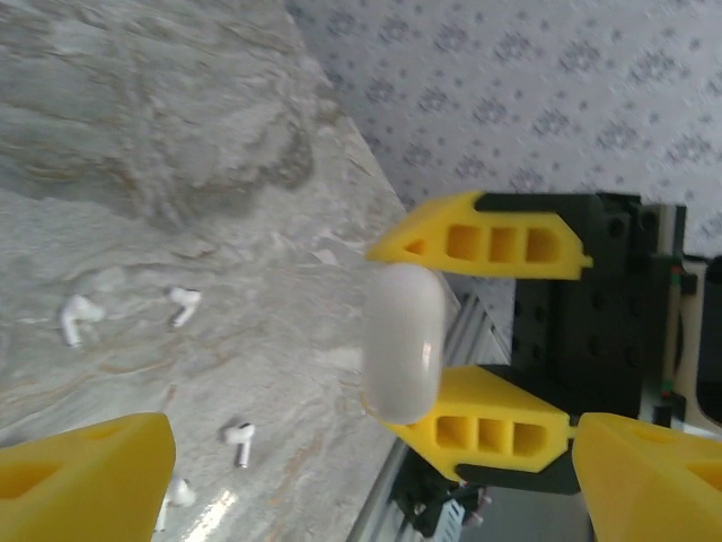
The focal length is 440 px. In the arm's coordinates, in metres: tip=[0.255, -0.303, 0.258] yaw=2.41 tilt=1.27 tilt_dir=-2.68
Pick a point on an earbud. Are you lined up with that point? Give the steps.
Earbud: pixel (79, 309)
Going straight down, the gripper lands at: (1, 522)
Gap right in the image ≈ -0.008 m (measured parallel to the ground, though from here the point appears right of the landing spot)
Gap up in the image ≈ 0.119 m
Image right, in the arm's axes = (cos(yaw), sin(yaw)) = (cos(2.41), sin(2.41)) = (-0.744, 0.668)
Image up, in the arm's axes = (-sin(yaw), cos(yaw)) = (-0.668, -0.744)
Move = gap right * image right + gap up * image up = -0.008 * (-0.744, 0.668) + 0.119 * (-0.668, -0.744) = (-0.074, -0.094) m
Target = tip + move = (0.255, -0.303) + (-0.074, -0.094) = (0.181, -0.397) m
Length of the move = sqrt((-0.074)^2 + (-0.094)^2) = 0.120 m
Lined up (within 0.02 m)? 0.120 >= 0.02, so no
